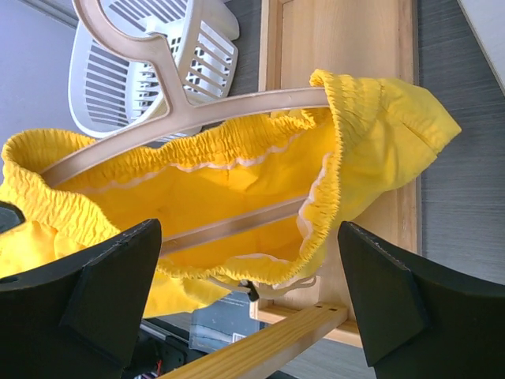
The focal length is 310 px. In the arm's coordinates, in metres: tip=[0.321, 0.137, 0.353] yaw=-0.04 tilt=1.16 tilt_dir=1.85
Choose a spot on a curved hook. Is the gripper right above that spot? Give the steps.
Curved hook: at (151, 49)
Spot straight below the gripper: (396, 239)
Error right in the image ≈ -0.079 m
Error up in the image ≈ 0.124 m
Image right, in the arm's axes = (cos(yaw), sin(yaw)) = (cos(-0.04), sin(-0.04)) = (0.999, -0.040)
Image up, in the arm's axes = (-sin(yaw), cos(yaw)) = (0.040, 0.999)
Move = error right · image right + error up · image up = -0.079 · (0.999, -0.040) + 0.124 · (0.040, 0.999) = (-0.074, 0.127) m
New position = tip + move = (0.321, 0.137) + (-0.074, 0.127) = (0.247, 0.264) m
Length of the move = √((-0.074)² + 0.127²) = 0.147 m
Lined up (within 0.02 m)? 0.147 ≥ 0.02, so no
